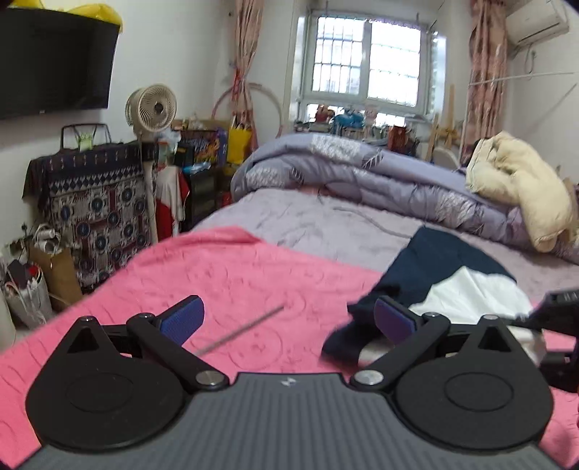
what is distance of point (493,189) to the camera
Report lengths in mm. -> 786 mm
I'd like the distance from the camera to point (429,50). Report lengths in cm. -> 228.5 cm
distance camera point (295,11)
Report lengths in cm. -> 193.9 cm
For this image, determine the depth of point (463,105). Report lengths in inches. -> 73.8 in
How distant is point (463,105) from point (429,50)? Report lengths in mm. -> 1049 mm
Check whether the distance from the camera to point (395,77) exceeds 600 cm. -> no
